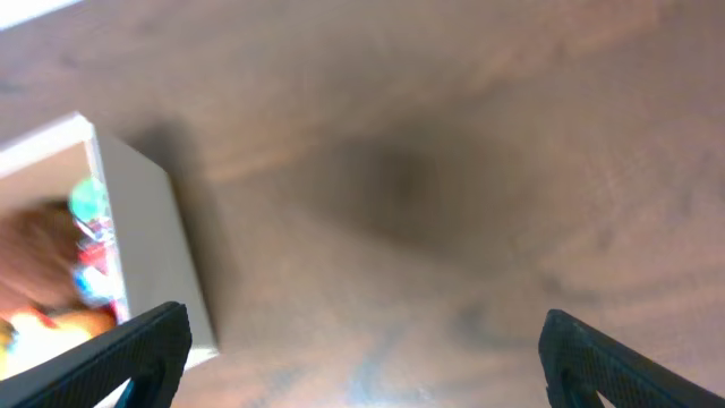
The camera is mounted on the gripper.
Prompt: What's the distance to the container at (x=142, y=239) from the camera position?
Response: 26.7 cm

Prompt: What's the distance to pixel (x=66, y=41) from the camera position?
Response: 44.9 cm

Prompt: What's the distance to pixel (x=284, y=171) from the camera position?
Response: 35.3 cm

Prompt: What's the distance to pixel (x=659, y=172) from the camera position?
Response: 30.8 cm

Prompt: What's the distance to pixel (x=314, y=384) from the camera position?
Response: 28.6 cm

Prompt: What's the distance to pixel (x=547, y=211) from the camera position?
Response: 30.9 cm

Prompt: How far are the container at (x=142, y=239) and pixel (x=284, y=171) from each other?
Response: 13.5 cm

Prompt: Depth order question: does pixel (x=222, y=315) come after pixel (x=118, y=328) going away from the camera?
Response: yes

